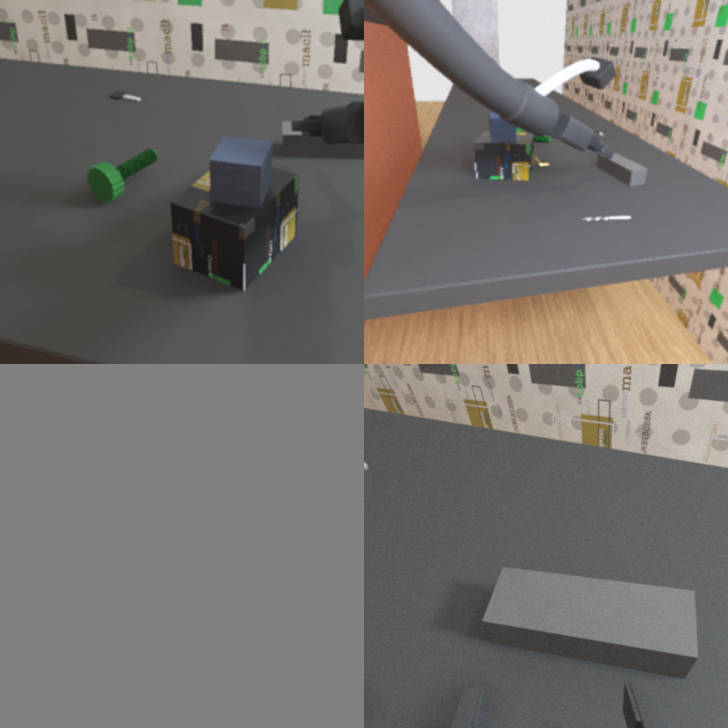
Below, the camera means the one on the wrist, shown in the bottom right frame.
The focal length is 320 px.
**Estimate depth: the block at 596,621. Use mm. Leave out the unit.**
148

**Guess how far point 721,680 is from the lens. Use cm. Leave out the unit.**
15.0

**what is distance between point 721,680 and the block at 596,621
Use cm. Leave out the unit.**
6.6

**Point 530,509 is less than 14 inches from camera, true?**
yes

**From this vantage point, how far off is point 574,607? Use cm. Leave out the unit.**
15.3

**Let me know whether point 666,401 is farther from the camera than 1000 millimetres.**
no

